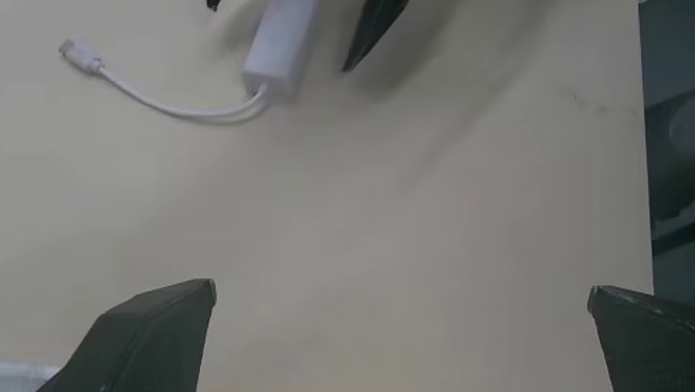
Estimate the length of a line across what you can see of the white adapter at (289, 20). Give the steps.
Real span ≈ 2.8 cm
Edge pixels: (265, 12), (313, 29)
Span in the image = sqrt((313 - 265)^2 + (29 - 12)^2) = 51 px
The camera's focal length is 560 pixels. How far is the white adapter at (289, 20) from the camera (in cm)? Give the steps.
Depth = focal length * real span / span in the image = 560 * 2.8 / 51 = 30.7 cm
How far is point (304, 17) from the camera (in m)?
0.299
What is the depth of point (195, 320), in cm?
9.2
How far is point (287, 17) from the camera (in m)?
0.298
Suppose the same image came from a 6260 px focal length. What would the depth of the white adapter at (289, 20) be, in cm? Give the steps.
Depth = focal length * real span / span in the image = 6260 * 2.8 / 51 = 343.7 cm
